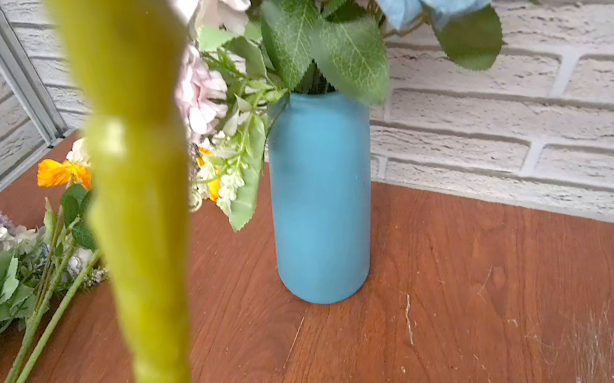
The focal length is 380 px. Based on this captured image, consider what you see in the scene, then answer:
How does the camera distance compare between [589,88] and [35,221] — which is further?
[35,221]

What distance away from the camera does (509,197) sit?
19.64 inches

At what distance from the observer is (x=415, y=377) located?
328 mm

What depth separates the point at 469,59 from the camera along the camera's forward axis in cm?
24.9

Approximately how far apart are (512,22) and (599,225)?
0.765ft

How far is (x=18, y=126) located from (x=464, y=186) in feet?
2.426

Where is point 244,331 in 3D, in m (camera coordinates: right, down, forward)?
(-0.064, 0.133, 0.373)

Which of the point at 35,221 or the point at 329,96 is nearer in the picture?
the point at 329,96

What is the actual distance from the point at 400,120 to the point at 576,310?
26.8cm

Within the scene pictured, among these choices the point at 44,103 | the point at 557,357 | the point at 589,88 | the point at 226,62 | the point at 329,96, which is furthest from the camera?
the point at 44,103

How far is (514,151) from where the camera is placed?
46.4 cm

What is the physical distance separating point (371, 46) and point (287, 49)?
0.042m

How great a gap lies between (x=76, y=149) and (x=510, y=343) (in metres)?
0.559

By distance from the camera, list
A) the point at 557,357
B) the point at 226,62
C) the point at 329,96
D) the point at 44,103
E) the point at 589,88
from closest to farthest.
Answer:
1. the point at 226,62
2. the point at 329,96
3. the point at 557,357
4. the point at 589,88
5. the point at 44,103

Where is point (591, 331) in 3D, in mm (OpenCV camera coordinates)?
(261, 122, 349)

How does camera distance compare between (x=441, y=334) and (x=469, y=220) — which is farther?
(x=469, y=220)

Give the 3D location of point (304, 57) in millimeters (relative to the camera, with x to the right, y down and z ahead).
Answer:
(-2, -62, 198)

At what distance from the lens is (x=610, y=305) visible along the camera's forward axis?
0.365 metres

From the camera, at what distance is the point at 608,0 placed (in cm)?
36.0

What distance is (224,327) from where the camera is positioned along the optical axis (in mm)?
377

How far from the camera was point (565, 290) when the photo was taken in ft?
1.247

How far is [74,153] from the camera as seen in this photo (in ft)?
1.683

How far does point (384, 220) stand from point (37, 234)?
40.1 cm
